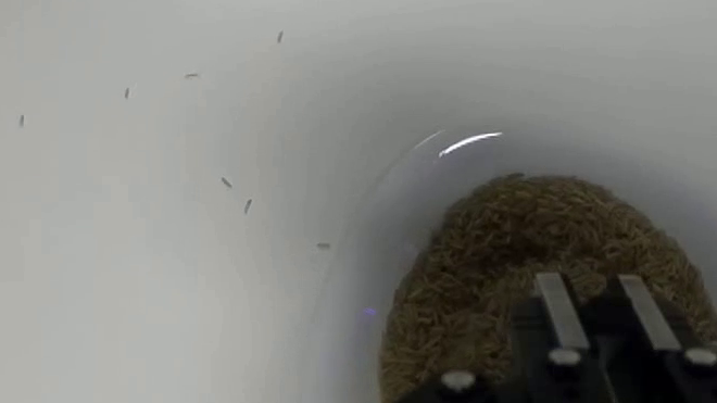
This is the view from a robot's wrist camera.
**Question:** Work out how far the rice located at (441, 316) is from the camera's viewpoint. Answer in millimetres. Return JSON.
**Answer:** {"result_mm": 342}

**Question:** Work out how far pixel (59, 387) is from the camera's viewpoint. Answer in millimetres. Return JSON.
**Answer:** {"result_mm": 398}

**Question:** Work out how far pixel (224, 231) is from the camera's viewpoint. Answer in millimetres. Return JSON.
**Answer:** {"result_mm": 407}

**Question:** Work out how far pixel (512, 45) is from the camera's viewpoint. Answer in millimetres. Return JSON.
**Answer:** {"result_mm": 405}

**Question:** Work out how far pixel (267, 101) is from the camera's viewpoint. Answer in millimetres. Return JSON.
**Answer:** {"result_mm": 428}

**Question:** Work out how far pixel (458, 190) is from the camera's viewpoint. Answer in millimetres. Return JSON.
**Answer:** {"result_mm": 383}

